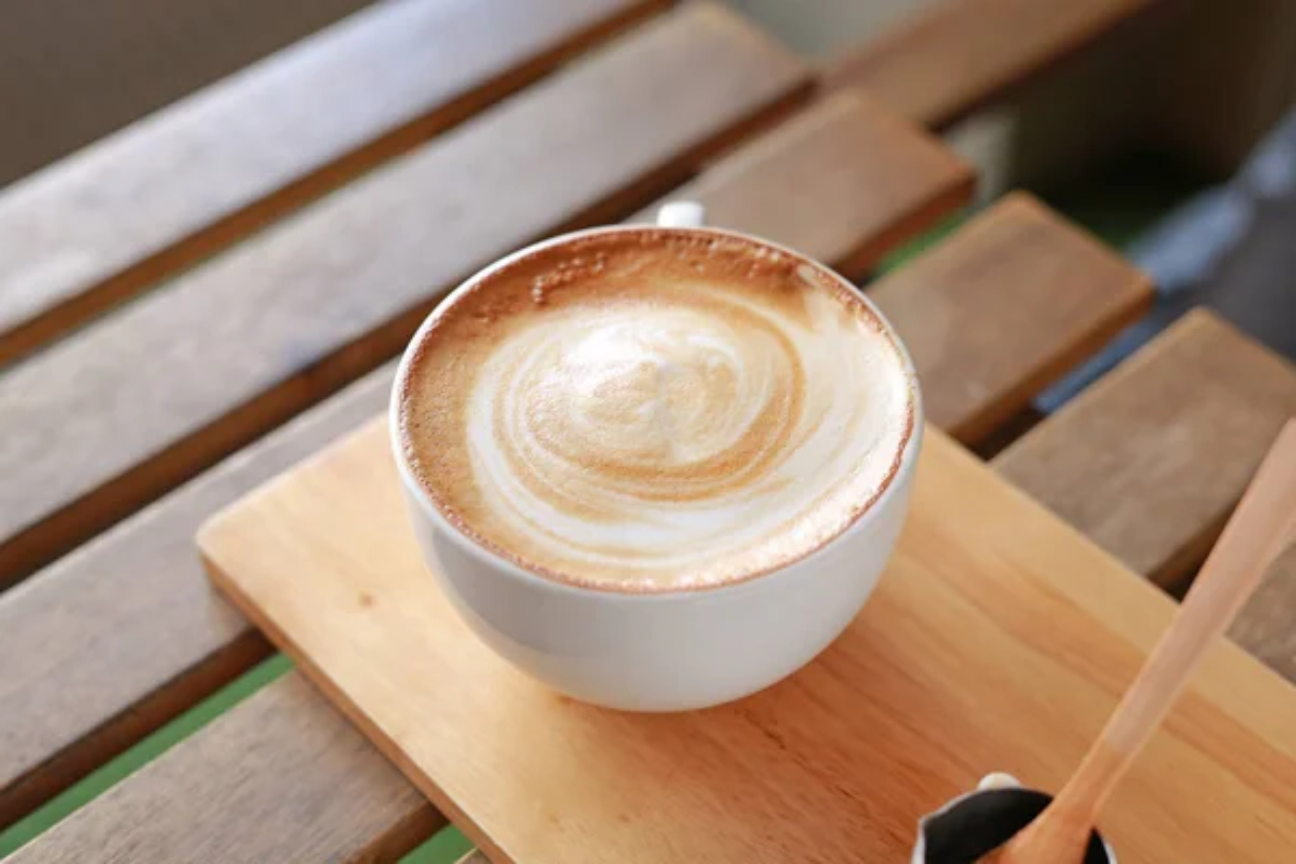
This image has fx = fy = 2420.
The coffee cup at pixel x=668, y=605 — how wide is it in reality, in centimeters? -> 10.6 centimeters
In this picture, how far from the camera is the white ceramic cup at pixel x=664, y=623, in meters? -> 0.490 meters
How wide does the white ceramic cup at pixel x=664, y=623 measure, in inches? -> 4.1 inches
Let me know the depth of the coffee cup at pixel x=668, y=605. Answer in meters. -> 0.487 meters
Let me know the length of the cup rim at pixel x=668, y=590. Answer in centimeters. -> 11.2 centimeters
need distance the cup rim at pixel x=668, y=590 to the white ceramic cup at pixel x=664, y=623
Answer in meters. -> 0.008 meters
